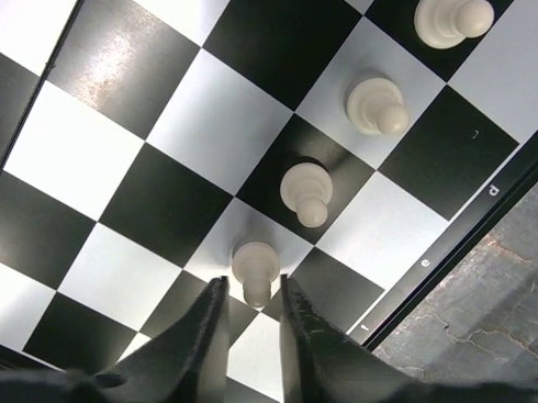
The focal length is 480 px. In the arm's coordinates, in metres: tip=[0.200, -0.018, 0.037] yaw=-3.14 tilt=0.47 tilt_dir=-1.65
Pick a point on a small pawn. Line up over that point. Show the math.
Small pawn: at (454, 18)
Going straight down, the gripper lands at: (253, 289)
Gap right in the image ≈ 0.050 m
Gap up in the image ≈ 0.079 m
Image right, in the arm's axes = (cos(yaw), sin(yaw)) = (cos(-3.14), sin(-3.14)) = (-1.000, -0.002)
Image up, in the arm's axes = (-sin(yaw), cos(yaw)) = (0.002, -1.000)
Move = gap right × image right + gap up × image up = 0.050 × (-1.000, -0.002) + 0.079 × (0.002, -1.000) = (-0.050, -0.079) m
Goal = tip + move = (0.200, -0.018) + (-0.050, -0.079) = (0.150, -0.097) m
Length of the move = √((-0.050)² + (-0.079)²) = 0.093 m
Lined up already (within 0.02 m)? 0.093 ≥ 0.02, so no
